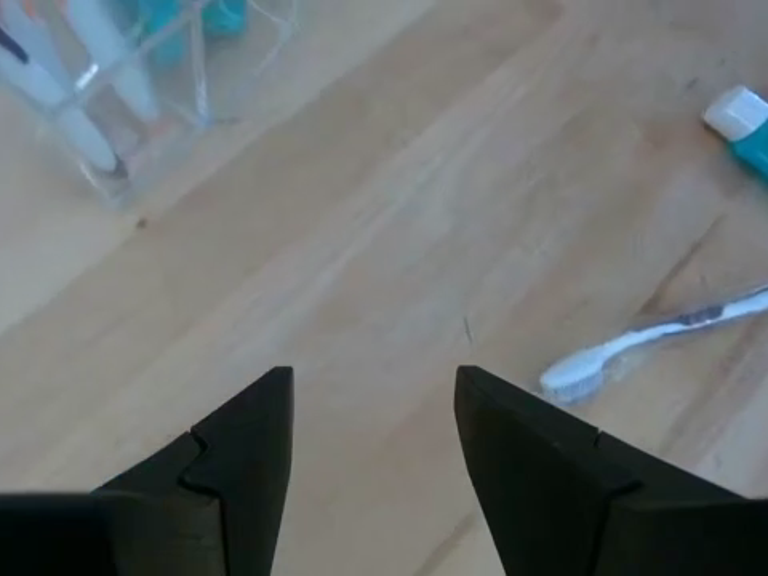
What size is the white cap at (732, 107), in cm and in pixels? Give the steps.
Physical size ≈ 2.4 cm
Edge pixels: (721, 96), (754, 129)
Apparent size = sqrt((754 - 721)^2 + (129 - 96)^2) = 47 px
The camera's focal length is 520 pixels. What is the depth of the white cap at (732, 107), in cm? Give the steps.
Distance = focal length * physical size / apparent size = 520 * 2.4 / 47 = 26.6 cm
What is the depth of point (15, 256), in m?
0.212
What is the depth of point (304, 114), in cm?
24.8
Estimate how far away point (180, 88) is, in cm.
24.0
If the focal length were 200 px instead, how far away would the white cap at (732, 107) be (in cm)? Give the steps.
Distance = focal length * physical size / apparent size = 200 * 2.4 / 47 = 10.2 cm
